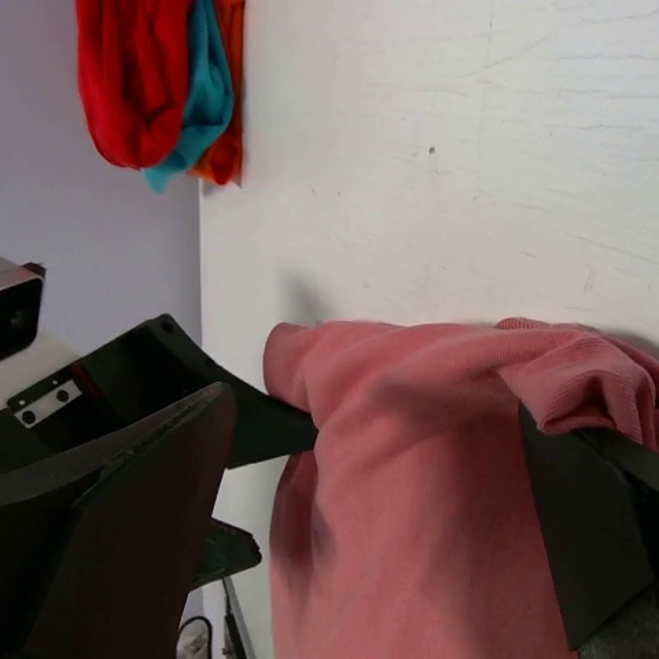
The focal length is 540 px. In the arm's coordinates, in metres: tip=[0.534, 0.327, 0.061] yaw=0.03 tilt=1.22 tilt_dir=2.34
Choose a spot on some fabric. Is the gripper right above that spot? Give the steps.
Fabric: pixel (133, 67)
Spot straight below the gripper: (451, 389)
Offset right in the image ≈ -0.312 m
Offset up in the image ≈ 0.179 m
Image right, in the arm's axes = (cos(yaw), sin(yaw)) = (cos(0.03), sin(0.03)) = (1.000, 0.030)
Image up, in the arm's axes = (-sin(yaw), cos(yaw)) = (-0.030, 1.000)
Move = offset right × image right + offset up × image up = -0.312 × (1.000, 0.030) + 0.179 × (-0.030, 1.000) = (-0.317, 0.170) m
Target = tip + move = (0.534, 0.327) + (-0.317, 0.170) = (0.217, 0.497) m
Length of the move = √((-0.317)² + 0.170²) = 0.360 m
Lined up (within 0.02 m)? 0.360 ≥ 0.02, so no
